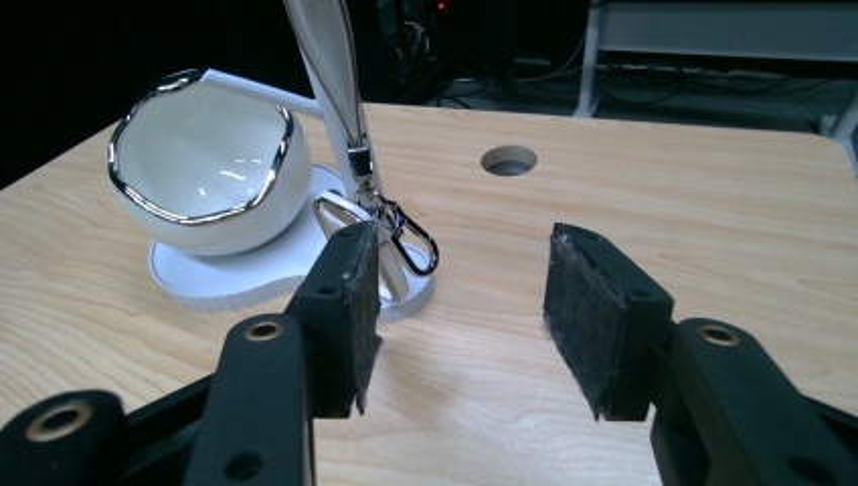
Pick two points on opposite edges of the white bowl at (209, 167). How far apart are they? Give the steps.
Actual span ≈ 13.6 cm
Edge pixels: (116, 131), (301, 208)
Span in the image = √((301 - 116)² + (208 - 131)²) = 200 px
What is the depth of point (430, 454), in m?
0.220
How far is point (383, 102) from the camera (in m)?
1.689
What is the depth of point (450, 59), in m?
1.903
